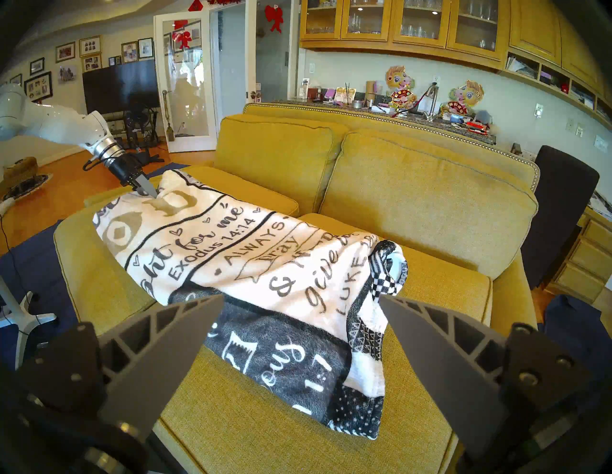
How far away from the viewer does pixel (x=195, y=253) sit in cm? No need to be exact. Use a full sentence. Along the camera's viewing axis, pixel (x=195, y=253) is 44 cm out.
Need the camera-distance difference: pixel (x=325, y=92) minus pixel (x=396, y=443). Answer in cm. No need to be exact. Use a full sentence. Pixel (x=325, y=92) is farther from the camera than pixel (x=396, y=443) by 185 cm.
What's the camera's distance to pixel (x=253, y=441) in cm? No need to be exact. Use a full sentence. Pixel (x=253, y=441) appears at a camera distance of 26 cm.
Report the depth value at pixel (x=300, y=54). Answer in cm. No need to be exact. Use a full sentence. The range from the camera to pixel (x=300, y=54) is 227 cm.
How far apart, point to point, are pixel (x=325, y=92) and pixel (x=296, y=130) in cm? No need to be exact. Use a full sentence. The distance of pixel (x=325, y=92) from pixel (x=296, y=130) is about 156 cm.
how far away is pixel (x=160, y=153) from the camera in this shot
Answer in cm. No need to be exact. Use a full sentence. The distance from the camera to pixel (x=160, y=153) is 351 cm.
What depth does the camera see pixel (x=296, y=130) at in cm? No need to be exact. Use a full sentence. Relative to the camera, pixel (x=296, y=130) sits at a depth of 88 cm.
